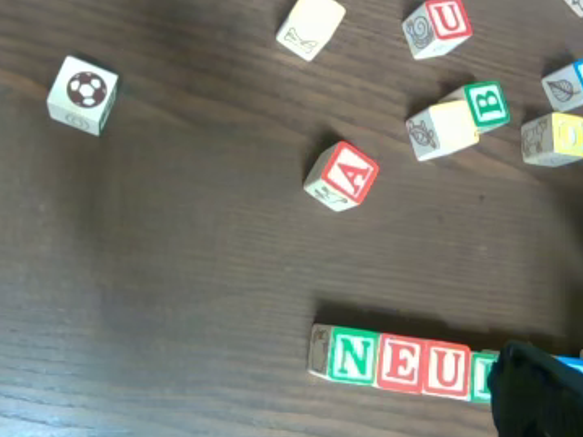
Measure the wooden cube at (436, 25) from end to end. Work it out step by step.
Real size ≈ 3.8 cm
Edges: (427, 1), (447, 53)
Size in pixels = √((447 - 427)² + (53 - 1)²) = 56 px
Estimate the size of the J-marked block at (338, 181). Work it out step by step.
Real size ≈ 3.9 cm
Edges: (324, 204), (359, 151)
Size in pixels = √((359 - 324)² + (204 - 151)²) = 64 px
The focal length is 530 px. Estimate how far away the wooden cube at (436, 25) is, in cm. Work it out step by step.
Distance = focal length · real size / size in pixels = 530 · 3.8 / 56 = 36.0 cm
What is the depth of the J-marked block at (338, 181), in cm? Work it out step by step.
Distance = focal length · real size / size in pixels = 530 · 3.9 / 64 = 32.3 cm
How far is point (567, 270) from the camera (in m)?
0.378
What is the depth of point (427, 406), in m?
0.333
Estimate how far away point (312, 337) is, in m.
0.319
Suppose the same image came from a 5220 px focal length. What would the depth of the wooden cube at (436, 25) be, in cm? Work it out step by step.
Distance = focal length · real size / size in pixels = 5220 · 3.8 / 56 = 354.2 cm
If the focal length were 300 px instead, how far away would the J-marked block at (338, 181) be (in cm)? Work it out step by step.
Distance = focal length · real size / size in pixels = 300 · 3.9 / 64 = 18.3 cm
